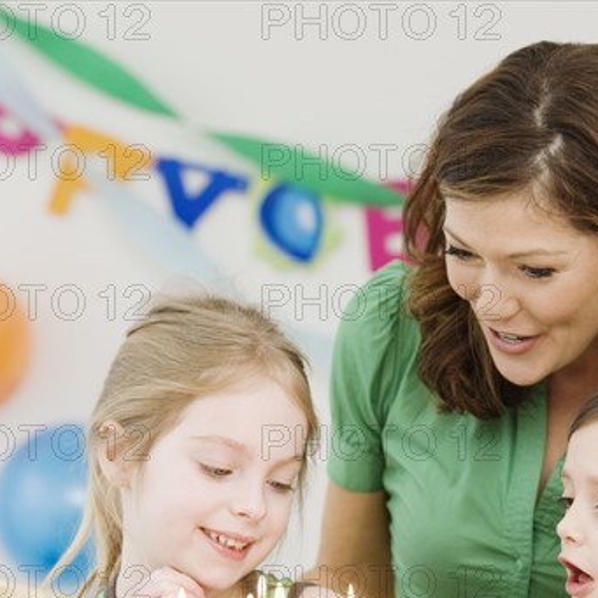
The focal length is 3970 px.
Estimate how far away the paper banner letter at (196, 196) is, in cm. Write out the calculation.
Edge pixels: (162, 183), (248, 183)
Real span ≈ 14.0 cm
Span in pixels = 248 - 162 = 86 px
Depth = focal length × real span / span in pixels = 3970 × 14.0 / 86 = 646.3 cm
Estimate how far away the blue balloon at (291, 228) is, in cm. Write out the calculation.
Edge pixels: (291, 185), (292, 261)
Real span ≈ 12.4 cm
Span in pixels = √((292 - 291)² + (261 - 185)²) = 76 px
Depth = focal length × real span / span in pixels = 3970 × 12.4 / 76 = 647.7 cm
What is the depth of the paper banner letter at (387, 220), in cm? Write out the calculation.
Edge pixels: (388, 181), (376, 271)
Real span ≈ 14.7 cm
Span in pixels = √((388 - 376)² + (271 - 181)²) = 91 px
Depth = focal length × real span / span in pixels = 3970 × 14.7 / 91 = 641.3 cm
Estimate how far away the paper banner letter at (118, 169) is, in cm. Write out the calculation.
Edge pixels: (56, 167), (151, 167)
Real span ≈ 15.4 cm
Span in pixels = 151 - 56 = 95 px
Depth = focal length × real span / span in pixels = 3970 × 15.4 / 95 = 643.6 cm
